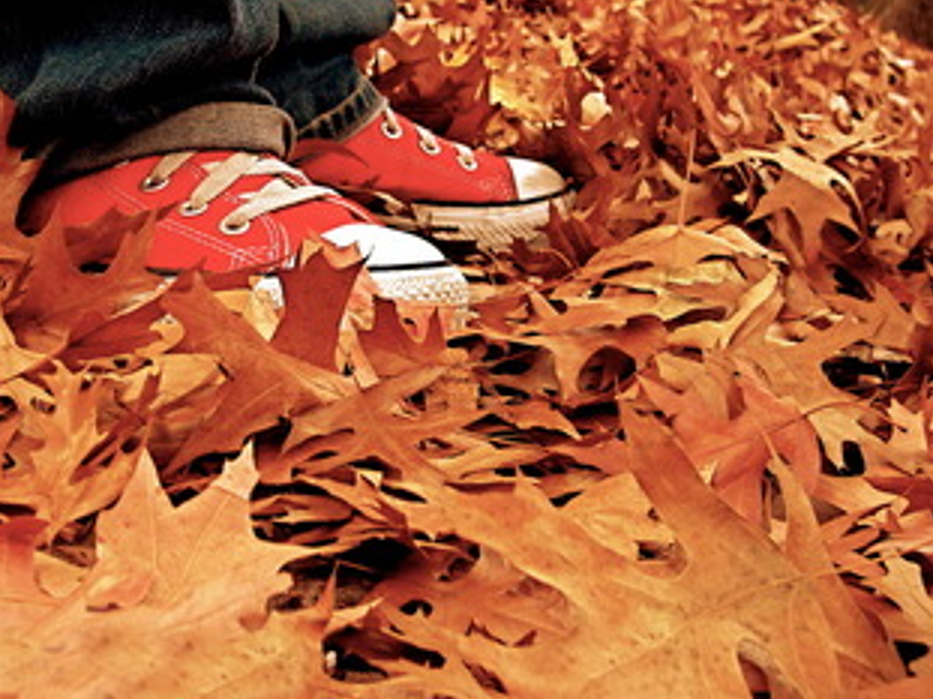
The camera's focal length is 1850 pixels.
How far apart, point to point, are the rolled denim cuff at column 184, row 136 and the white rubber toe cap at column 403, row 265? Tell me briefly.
Roughly 5.1 inches.

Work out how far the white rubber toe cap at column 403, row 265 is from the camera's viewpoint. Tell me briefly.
Close to 35.5 inches.

